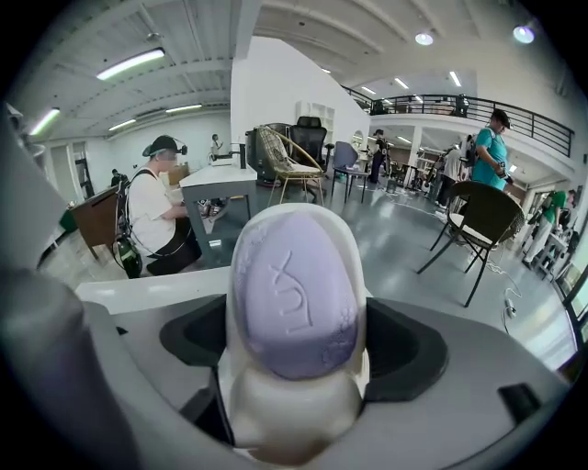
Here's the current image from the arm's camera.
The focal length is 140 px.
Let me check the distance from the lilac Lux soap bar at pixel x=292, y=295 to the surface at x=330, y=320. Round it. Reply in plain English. Straight-line distance, the lilac Lux soap bar at pixel x=292, y=295 to the surface at x=330, y=320: 2 cm.
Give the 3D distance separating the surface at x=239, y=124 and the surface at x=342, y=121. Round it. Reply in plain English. Straight-line distance, the surface at x=239, y=124 to the surface at x=342, y=121: 290 cm.
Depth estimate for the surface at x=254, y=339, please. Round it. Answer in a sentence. The distance from the camera to the surface at x=254, y=339 comes out to 6 cm.
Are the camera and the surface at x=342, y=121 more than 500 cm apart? No.
